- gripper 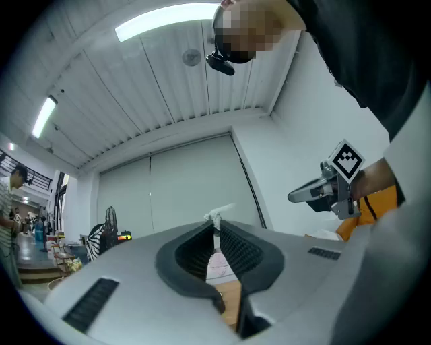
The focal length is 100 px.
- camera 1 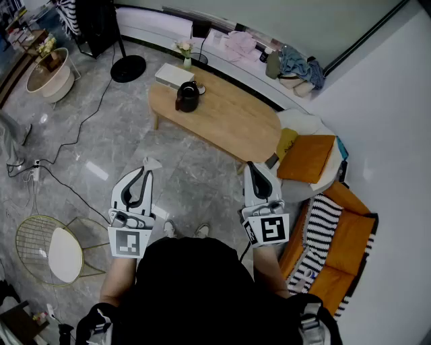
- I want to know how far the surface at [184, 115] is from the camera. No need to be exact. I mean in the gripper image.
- 1.6m
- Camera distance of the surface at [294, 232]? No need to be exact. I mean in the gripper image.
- 1.1m
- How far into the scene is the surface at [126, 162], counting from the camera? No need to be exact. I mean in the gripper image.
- 1.7m
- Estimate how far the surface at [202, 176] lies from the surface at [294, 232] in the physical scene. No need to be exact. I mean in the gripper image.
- 1.6m
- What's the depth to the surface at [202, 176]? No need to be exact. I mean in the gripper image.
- 1.6m
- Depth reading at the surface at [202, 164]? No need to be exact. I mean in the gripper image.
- 1.7m
